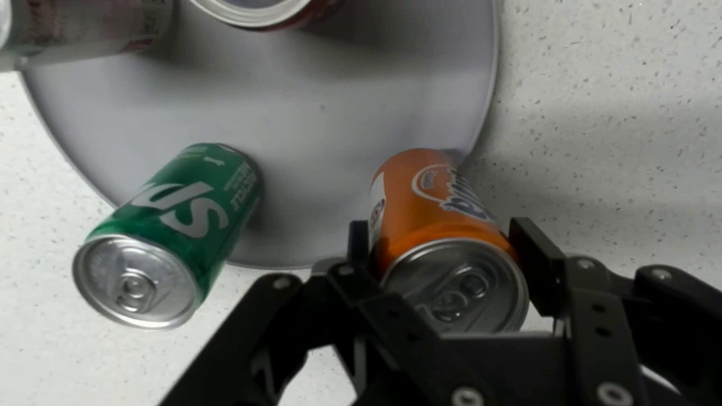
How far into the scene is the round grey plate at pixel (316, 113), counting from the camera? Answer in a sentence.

The camera sees the round grey plate at pixel (316, 113) at a depth of 24.9 centimeters.

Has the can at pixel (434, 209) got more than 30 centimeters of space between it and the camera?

No.

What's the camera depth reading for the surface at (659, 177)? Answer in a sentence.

In this image, the depth of the surface at (659, 177) is roughly 26.3 centimeters.

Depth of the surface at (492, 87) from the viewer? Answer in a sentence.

Looking through the camera, the surface at (492, 87) is about 22.5 centimeters away.

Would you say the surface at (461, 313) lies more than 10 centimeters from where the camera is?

Yes.

